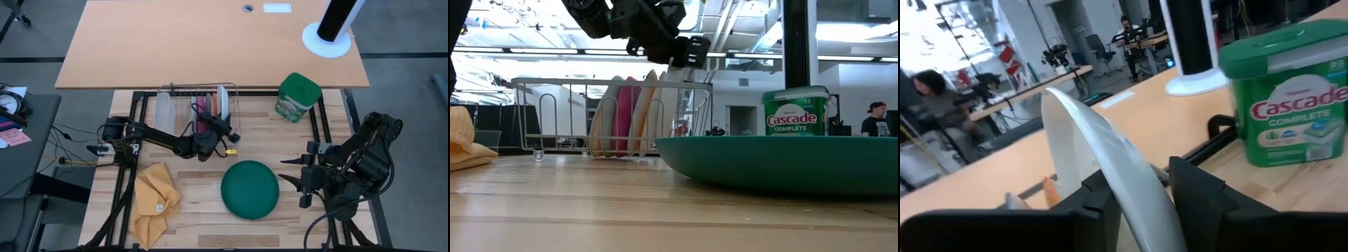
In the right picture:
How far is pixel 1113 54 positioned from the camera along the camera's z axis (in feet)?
16.390

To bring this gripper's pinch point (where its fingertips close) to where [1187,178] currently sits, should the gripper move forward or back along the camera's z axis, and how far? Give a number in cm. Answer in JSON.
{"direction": "back", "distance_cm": 3.0}

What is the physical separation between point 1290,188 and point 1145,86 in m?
0.887

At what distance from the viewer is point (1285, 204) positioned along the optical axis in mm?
311

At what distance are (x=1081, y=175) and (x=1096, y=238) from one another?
0.145 meters

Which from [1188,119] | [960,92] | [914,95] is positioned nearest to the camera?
[1188,119]

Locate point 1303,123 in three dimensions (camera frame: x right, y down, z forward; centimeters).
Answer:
(25.9, -0.6, 32.9)

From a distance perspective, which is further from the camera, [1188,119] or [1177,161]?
[1188,119]

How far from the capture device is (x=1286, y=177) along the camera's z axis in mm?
350

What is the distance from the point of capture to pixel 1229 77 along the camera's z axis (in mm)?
341

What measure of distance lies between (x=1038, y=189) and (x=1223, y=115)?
1.572ft

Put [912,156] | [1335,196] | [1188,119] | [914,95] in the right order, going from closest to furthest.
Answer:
[1335,196] → [1188,119] → [914,95] → [912,156]

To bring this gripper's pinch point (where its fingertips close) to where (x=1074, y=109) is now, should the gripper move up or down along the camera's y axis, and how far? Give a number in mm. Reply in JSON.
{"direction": "up", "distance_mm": 27}

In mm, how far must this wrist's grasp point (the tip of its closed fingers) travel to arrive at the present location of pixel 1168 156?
424

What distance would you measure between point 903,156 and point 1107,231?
13.527ft

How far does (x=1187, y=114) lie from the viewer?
69.9cm

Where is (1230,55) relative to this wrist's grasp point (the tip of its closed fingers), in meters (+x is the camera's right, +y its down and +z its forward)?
(0.149, -0.130, 0.235)

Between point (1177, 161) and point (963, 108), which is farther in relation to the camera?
point (963, 108)

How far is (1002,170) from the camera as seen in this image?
2.556ft

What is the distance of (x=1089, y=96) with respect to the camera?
2.363 metres

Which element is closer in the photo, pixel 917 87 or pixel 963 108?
pixel 917 87

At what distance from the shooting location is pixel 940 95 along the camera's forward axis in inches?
84.78

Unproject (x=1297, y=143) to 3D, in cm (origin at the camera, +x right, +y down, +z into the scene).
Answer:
(26.3, 2.4, 34.6)

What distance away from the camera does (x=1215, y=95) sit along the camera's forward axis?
76.3 centimetres

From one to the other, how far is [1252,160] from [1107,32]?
16.333 ft

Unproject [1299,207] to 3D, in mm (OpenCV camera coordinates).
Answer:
(229, 106, 299)

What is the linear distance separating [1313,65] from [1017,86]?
95.64 inches
